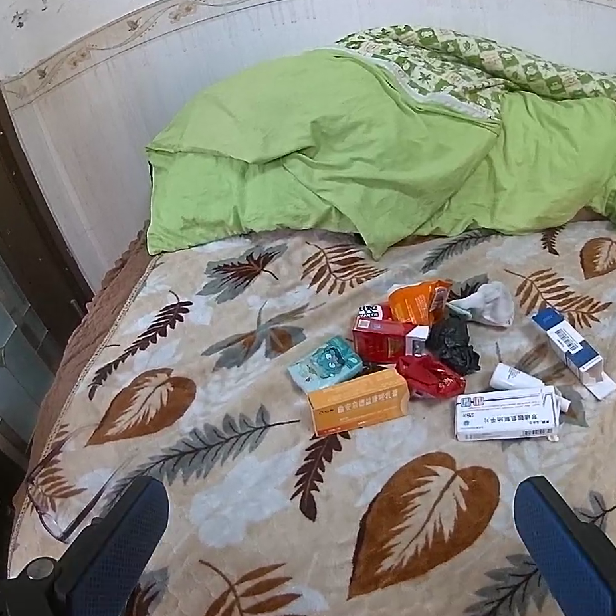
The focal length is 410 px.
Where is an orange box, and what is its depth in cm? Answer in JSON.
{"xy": [379, 396], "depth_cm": 42.3}
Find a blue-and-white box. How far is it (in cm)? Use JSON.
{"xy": [575, 351], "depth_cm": 43.4}
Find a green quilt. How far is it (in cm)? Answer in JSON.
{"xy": [397, 132], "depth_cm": 60.9}
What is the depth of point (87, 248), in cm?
103.6
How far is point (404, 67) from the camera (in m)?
0.63
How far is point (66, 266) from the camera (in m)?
0.95
